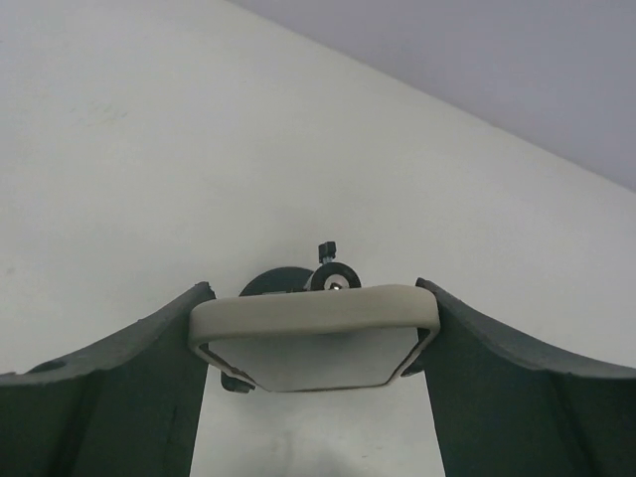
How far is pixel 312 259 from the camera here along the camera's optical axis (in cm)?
42.2

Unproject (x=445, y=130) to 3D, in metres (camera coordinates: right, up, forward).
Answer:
(0.168, 0.150, 0.512)

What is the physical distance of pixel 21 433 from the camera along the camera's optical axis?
5.4cm

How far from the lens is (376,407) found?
1.241 ft

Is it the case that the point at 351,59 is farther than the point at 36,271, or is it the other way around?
the point at 351,59

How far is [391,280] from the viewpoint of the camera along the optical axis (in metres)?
0.426

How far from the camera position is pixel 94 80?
1.506 ft

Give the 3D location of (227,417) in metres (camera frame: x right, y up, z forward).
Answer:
(-0.085, -0.161, 0.356)

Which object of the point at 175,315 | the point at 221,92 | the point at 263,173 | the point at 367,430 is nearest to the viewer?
the point at 175,315

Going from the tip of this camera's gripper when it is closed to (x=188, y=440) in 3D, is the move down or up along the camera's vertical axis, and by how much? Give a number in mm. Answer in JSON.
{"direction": "down", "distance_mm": 40}

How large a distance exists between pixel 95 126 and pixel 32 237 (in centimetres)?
14.1

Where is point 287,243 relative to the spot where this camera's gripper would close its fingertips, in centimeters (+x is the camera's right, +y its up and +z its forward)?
(-3.3, 1.7, 27.4)

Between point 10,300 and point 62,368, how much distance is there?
379 millimetres

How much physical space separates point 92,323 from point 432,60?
1.606ft

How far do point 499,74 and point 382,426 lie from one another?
42.5 cm

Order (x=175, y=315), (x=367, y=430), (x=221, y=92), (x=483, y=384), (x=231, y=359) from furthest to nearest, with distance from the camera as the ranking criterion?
(x=221, y=92) → (x=367, y=430) → (x=231, y=359) → (x=175, y=315) → (x=483, y=384)

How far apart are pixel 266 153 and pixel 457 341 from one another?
1.293 ft

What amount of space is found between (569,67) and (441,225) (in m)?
0.220

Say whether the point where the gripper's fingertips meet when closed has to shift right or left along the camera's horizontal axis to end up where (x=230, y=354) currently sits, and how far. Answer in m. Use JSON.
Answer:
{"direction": "left", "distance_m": 0.028}

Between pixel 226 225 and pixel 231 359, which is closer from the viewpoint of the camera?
pixel 231 359

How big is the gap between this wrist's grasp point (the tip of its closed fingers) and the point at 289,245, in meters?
0.276

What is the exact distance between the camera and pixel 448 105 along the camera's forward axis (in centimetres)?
52.9

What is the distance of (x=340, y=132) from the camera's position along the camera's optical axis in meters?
0.486

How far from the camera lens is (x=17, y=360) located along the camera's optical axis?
347 mm

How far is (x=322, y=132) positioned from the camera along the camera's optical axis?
0.481 metres

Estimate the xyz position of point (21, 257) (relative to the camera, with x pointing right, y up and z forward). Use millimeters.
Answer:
(-293, -14, 377)

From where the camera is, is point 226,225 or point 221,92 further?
point 221,92
